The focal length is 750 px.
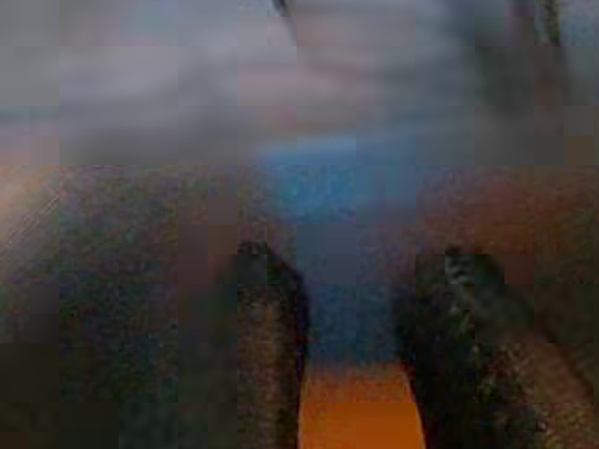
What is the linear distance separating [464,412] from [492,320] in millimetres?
11

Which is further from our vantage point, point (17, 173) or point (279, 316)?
point (17, 173)

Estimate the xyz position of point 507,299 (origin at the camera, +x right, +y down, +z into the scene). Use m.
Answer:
(0.023, 0.008, 0.082)

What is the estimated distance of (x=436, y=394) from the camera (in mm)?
79

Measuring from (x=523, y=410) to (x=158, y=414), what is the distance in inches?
1.28

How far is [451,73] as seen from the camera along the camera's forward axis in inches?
17.17

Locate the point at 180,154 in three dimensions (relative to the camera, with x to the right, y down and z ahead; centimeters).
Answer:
(-7.2, -4.1, 45.1)

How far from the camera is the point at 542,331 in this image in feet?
0.252

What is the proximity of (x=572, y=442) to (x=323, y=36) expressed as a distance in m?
0.408

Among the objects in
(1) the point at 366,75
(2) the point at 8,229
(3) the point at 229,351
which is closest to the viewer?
(3) the point at 229,351

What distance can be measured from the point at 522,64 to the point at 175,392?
0.402 m

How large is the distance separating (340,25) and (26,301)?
0.240 metres

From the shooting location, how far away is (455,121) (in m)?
0.420

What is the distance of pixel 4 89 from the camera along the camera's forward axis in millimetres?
506

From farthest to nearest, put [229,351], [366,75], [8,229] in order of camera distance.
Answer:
[366,75] → [8,229] → [229,351]

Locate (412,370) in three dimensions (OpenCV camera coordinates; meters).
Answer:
(0.013, 0.017, 0.088)

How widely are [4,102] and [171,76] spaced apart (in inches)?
4.76

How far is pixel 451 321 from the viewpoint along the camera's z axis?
0.081 m

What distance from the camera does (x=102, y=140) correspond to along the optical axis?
0.492 m

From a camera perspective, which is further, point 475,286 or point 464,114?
point 464,114

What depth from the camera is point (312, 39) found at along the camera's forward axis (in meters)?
0.452

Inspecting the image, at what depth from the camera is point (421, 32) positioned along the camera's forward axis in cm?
43.4

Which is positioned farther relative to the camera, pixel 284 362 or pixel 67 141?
pixel 67 141
